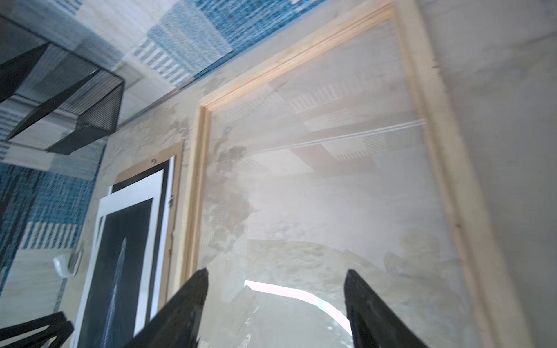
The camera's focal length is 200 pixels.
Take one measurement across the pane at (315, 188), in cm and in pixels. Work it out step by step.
Real size: about 29.0 cm
Edges: (204, 192), (435, 184)
Size in pixels = sqrt((435 - 204)^2 + (192 - 184)^2) = 231 px
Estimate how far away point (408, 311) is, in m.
0.151
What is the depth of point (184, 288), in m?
0.079
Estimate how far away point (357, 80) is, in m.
0.223
